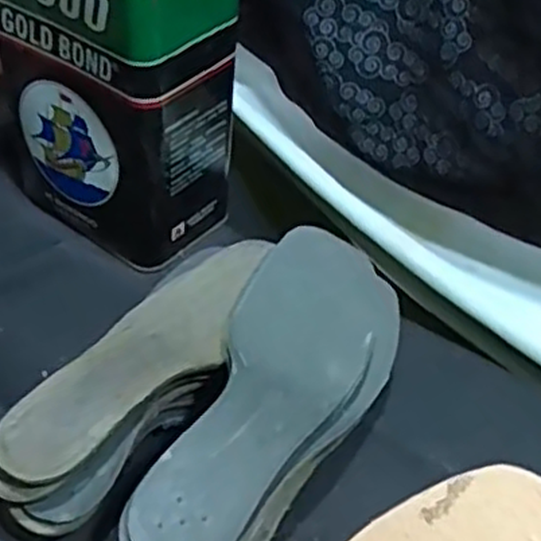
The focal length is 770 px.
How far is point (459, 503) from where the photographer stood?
12.63 inches

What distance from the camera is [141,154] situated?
0.541 metres

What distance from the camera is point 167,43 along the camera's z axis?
473 millimetres

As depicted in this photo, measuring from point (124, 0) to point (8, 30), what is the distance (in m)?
0.135

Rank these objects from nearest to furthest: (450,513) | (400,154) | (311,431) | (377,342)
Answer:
(450,513) → (311,431) → (377,342) → (400,154)

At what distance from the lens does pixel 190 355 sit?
49.0 centimetres

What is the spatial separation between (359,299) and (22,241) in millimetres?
294

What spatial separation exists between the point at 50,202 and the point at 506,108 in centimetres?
37.7

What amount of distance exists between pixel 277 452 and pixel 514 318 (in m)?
0.426

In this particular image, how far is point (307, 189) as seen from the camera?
2.711 ft

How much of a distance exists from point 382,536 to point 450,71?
0.456 meters

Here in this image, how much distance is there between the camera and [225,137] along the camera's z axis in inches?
23.44

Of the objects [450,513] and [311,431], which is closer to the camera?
[450,513]

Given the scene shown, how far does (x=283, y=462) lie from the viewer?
0.429 m

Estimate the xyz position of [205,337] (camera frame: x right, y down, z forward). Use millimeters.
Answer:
(-43, 44, 503)

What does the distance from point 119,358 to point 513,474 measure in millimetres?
246

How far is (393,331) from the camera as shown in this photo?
1.670ft

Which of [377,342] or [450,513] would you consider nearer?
[450,513]

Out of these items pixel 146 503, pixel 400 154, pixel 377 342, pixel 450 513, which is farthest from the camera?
pixel 400 154

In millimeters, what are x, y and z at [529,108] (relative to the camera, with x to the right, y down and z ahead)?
(197, -124, 612)

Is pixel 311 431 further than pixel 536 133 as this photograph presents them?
No

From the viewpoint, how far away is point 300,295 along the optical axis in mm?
509

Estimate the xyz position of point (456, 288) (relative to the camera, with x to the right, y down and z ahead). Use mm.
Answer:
(188, 18, 809)
